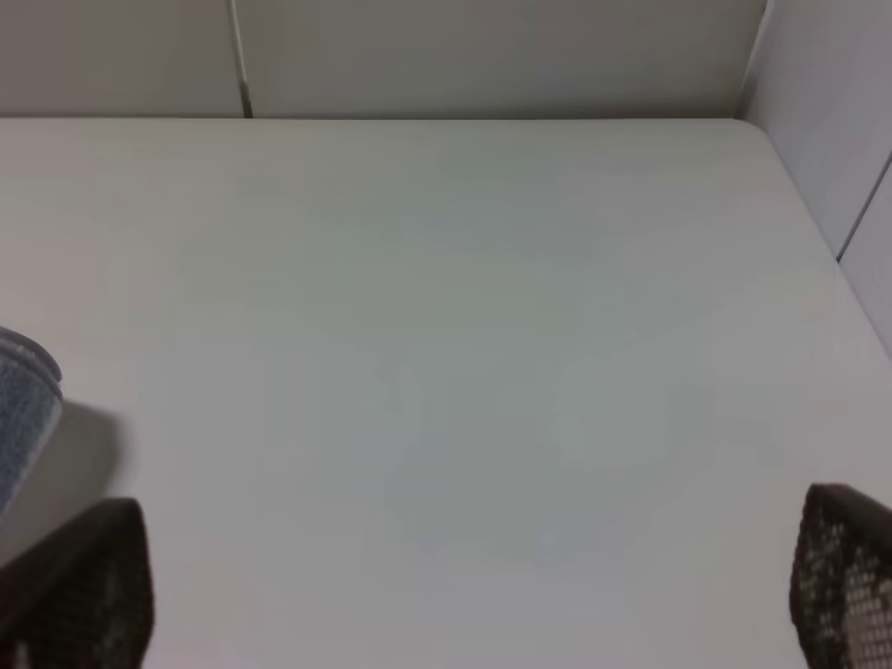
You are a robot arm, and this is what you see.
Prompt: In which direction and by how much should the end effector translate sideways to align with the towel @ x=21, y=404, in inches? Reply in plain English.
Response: Lining my fingers up with the towel @ x=21, y=404 takes a sideways move of 7.3 in to the left.

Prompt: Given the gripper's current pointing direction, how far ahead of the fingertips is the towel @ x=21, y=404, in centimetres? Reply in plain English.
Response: The along-axis distance from the fingertips to the towel @ x=21, y=404 works out to 24.6 cm.

